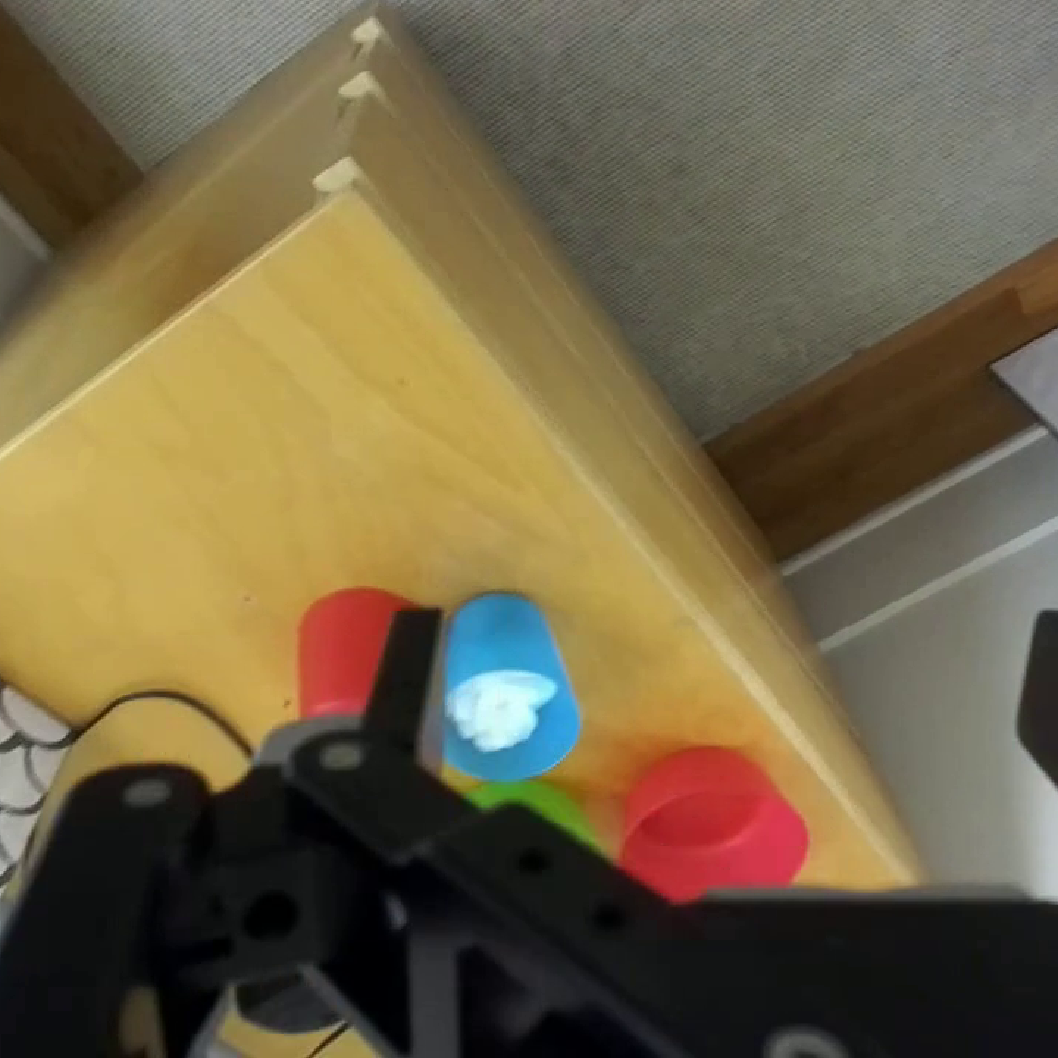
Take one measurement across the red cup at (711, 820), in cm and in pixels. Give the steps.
True span ~ 11.0 cm
Opposite edges: (623, 835), (792, 808)
Span in pixels = sqrt((792 - 623)**2 + (835 - 808)**2) = 171 px
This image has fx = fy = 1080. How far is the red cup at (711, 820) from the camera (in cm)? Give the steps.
Depth = focal length * true span / span in pixels = 1080 * 11.0 / 171 = 69.5 cm
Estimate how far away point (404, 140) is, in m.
0.696
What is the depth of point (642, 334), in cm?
135.8
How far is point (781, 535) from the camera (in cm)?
150.9
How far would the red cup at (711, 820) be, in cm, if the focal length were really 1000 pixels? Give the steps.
Depth = focal length * true span / span in pixels = 1000 * 11.0 / 171 = 64.3 cm
